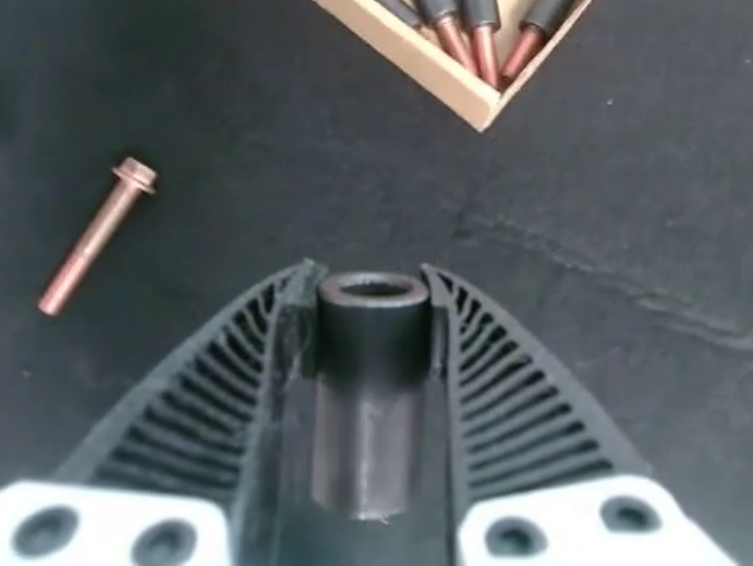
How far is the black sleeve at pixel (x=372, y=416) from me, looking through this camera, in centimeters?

about 12.5 cm

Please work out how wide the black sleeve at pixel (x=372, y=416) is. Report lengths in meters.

about 0.019 m

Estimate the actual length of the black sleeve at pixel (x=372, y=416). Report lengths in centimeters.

about 4.3 cm

